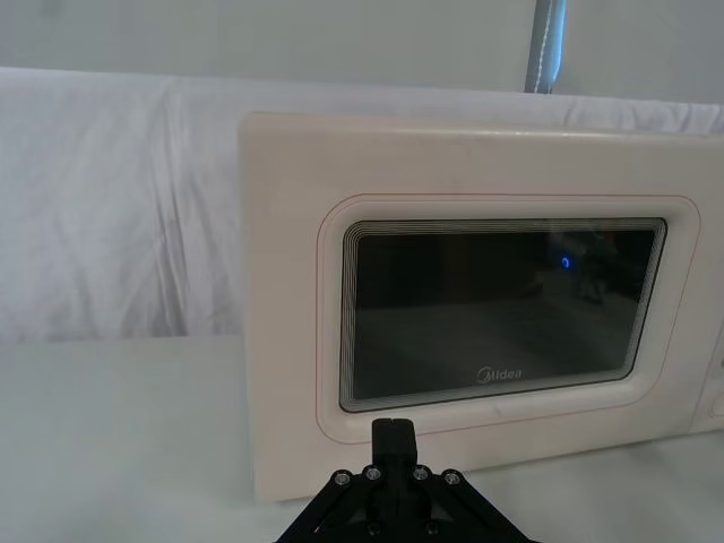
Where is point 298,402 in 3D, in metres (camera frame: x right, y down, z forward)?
(-0.040, 0.078, 0.268)

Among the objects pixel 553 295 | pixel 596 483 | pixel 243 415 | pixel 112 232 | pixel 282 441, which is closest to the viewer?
pixel 282 441

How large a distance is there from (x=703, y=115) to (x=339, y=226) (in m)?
0.71

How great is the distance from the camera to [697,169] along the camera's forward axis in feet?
0.94

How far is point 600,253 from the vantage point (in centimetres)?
29.7

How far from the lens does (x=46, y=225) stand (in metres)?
0.54

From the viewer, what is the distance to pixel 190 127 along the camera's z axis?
54.3cm

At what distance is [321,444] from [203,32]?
69.6cm

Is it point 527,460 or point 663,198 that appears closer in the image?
point 663,198

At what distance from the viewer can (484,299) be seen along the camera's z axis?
0.29 m

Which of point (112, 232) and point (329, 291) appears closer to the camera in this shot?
point (329, 291)

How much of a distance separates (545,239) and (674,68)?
0.88 metres

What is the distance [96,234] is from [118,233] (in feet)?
0.08

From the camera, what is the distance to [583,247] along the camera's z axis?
291 millimetres

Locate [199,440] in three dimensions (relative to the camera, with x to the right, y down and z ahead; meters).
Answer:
(-0.138, 0.140, 0.371)

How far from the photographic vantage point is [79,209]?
0.55 metres

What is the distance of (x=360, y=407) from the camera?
0.944ft

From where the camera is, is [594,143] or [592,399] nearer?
[594,143]

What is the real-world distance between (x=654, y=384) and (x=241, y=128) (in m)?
0.35

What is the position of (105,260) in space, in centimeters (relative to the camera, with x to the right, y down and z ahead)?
(-33.1, -1.5, 56.9)

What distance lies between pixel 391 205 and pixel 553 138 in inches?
3.98

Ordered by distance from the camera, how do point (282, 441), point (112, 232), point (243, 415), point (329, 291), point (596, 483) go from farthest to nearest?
point (112, 232)
point (243, 415)
point (596, 483)
point (282, 441)
point (329, 291)

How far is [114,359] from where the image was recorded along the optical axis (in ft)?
1.61
